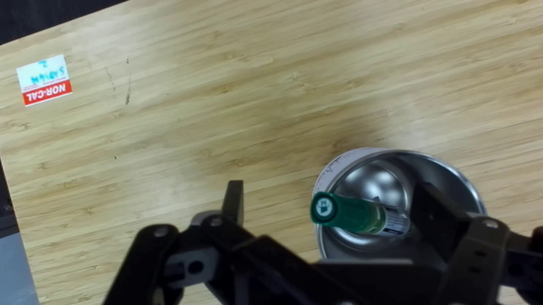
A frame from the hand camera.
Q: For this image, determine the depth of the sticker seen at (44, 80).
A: Maybe 28.0 centimeters.
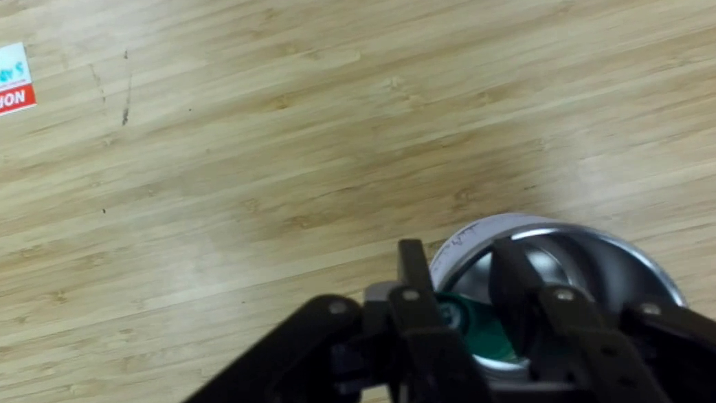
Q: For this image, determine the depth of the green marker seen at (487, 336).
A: Maybe 16.0 centimeters.
